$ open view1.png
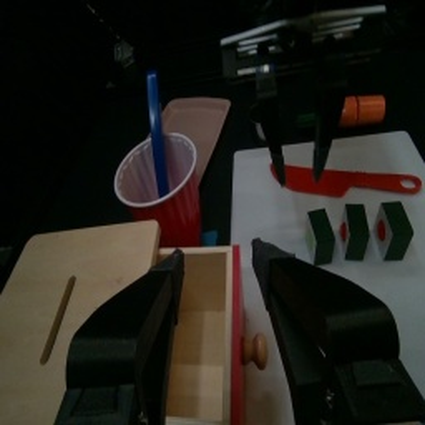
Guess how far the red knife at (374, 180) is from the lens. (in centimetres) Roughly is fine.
33

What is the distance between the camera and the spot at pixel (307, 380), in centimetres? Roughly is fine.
10

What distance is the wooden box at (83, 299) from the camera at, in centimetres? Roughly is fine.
20

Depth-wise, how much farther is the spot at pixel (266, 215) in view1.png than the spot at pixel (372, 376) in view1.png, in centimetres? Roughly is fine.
27

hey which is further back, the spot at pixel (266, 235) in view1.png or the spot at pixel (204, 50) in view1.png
spot at pixel (204, 50) in view1.png

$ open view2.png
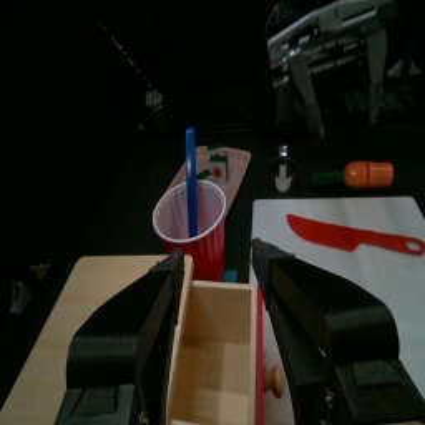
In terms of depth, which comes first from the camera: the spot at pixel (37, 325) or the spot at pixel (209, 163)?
spot at pixel (37, 325)

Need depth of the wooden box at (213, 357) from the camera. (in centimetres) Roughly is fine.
30

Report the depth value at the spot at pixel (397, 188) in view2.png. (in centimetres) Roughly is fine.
42

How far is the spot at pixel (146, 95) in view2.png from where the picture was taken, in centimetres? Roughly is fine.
76

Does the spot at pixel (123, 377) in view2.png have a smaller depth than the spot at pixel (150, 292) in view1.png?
Yep.

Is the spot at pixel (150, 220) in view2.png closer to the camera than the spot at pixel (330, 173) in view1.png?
Nope.

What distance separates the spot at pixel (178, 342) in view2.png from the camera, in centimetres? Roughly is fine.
22

